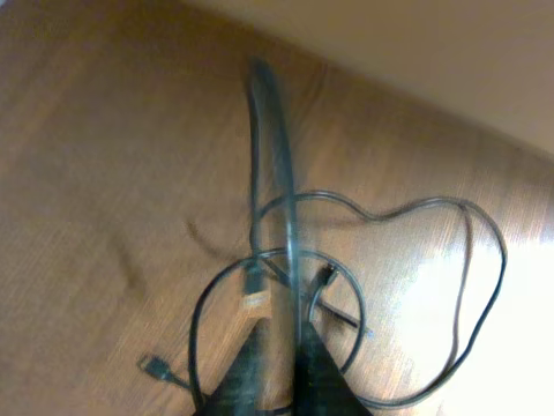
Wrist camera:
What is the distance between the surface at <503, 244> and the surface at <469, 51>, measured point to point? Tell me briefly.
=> About 0.208m.
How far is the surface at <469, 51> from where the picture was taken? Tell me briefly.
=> Roughly 0.356m from the viewpoint.
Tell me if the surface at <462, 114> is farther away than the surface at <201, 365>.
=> Yep
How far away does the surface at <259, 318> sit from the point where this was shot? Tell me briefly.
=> 0.378m, roughly.
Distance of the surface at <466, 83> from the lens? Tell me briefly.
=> Estimated at 0.394m.
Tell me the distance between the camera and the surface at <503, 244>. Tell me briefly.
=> 0.404m.
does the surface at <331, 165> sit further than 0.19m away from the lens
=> Yep
